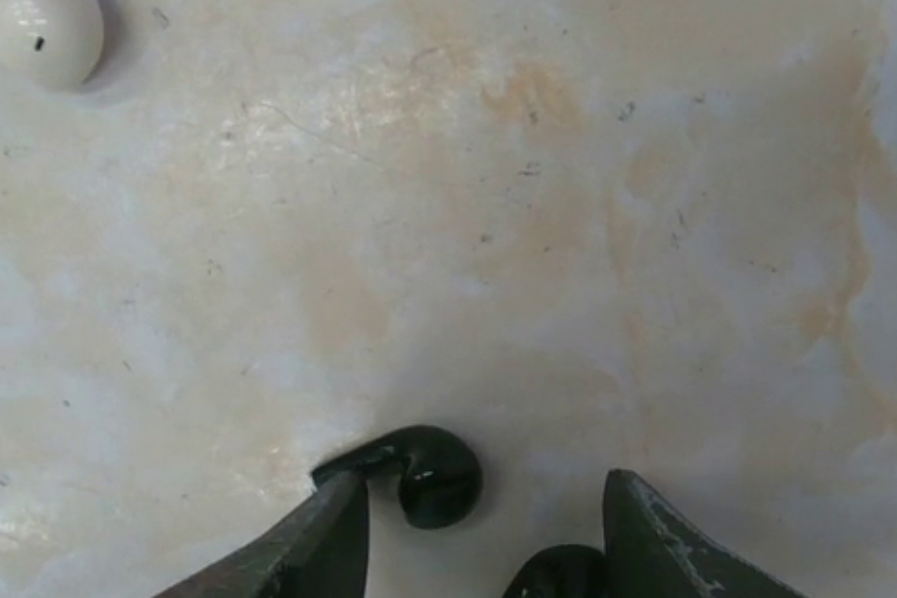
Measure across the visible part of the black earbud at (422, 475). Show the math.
True span ≈ 2.4 cm
Opposite edges: (356, 447), (478, 499)
Span in pixels = √((478 - 356)² + (499 - 447)²) = 133 px
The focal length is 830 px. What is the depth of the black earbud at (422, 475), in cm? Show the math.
Depth = focal length × true span / span in pixels = 830 × 2.4 / 133 = 15.0 cm
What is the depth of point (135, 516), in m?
0.16
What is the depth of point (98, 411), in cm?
15.5
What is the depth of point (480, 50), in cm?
13.4
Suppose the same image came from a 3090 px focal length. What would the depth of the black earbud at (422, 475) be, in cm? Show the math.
Depth = focal length × true span / span in pixels = 3090 × 2.4 / 133 = 55.8 cm
